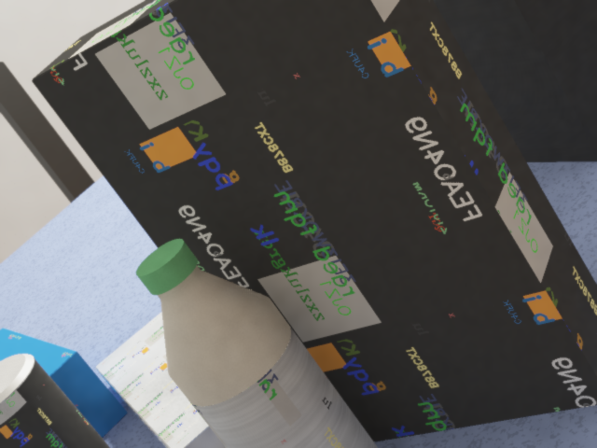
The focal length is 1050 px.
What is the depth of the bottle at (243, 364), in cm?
55.0
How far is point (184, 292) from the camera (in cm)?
54.0
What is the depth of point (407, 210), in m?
0.522
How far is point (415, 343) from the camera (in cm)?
57.5
